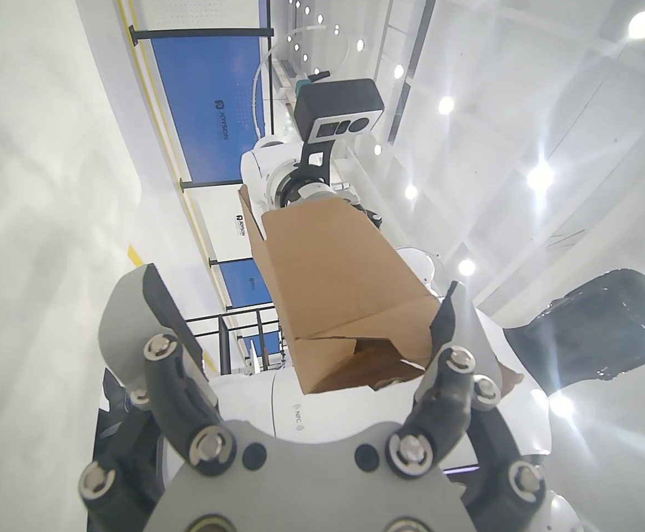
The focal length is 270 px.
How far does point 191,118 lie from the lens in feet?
8.365

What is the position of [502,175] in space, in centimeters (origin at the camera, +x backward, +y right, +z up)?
(-375.2, 255.9, 129.3)

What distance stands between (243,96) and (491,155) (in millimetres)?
3464

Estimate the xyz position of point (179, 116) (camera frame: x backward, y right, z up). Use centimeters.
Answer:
(-250.8, -140.1, 147.3)

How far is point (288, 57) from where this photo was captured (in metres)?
5.538

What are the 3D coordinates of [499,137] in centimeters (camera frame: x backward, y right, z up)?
(-364.3, 246.0, 178.2)

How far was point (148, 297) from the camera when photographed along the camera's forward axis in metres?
0.085

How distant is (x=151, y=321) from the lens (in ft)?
0.261

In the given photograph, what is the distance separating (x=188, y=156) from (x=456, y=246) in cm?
436.7

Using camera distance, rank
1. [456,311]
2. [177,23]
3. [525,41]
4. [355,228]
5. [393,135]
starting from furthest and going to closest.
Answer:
[393,135] > [525,41] > [177,23] > [355,228] > [456,311]

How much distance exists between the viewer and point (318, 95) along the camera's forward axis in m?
0.195

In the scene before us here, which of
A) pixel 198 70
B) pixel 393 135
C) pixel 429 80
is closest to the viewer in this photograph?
pixel 198 70

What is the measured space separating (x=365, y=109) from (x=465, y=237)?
4957 millimetres

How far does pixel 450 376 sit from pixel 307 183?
0.254 metres

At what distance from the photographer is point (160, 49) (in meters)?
2.076

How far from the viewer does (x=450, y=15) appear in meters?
3.687

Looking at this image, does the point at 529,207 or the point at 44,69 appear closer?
the point at 44,69

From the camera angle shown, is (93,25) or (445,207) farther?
(445,207)

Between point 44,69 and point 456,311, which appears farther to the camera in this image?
point 44,69

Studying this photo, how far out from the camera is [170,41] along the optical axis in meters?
2.059

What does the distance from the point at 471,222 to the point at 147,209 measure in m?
4.484

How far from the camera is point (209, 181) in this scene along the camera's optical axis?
3108 millimetres

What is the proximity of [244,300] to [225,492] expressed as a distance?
16.858ft
